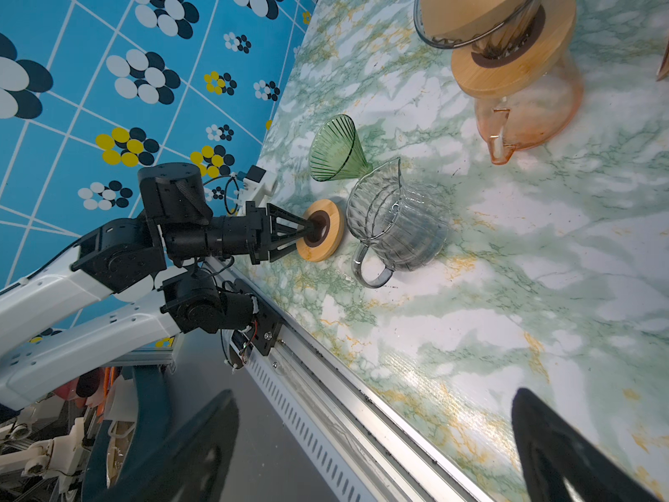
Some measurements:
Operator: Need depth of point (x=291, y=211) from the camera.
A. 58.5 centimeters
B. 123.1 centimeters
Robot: A
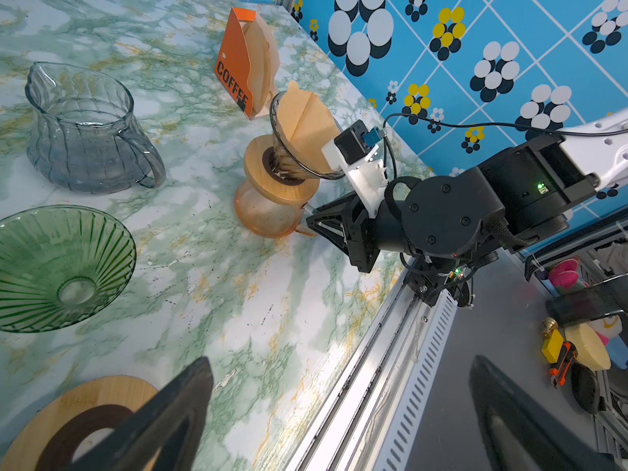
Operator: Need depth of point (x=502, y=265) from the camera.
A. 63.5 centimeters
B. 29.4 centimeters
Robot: A
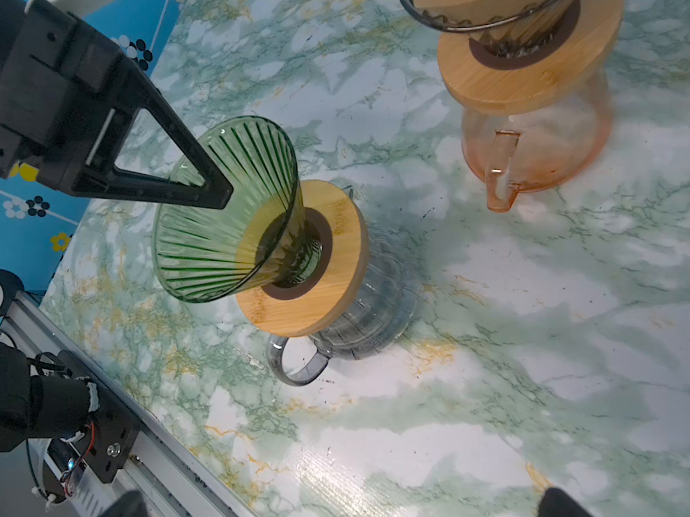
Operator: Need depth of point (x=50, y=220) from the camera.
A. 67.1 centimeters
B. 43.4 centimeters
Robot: A
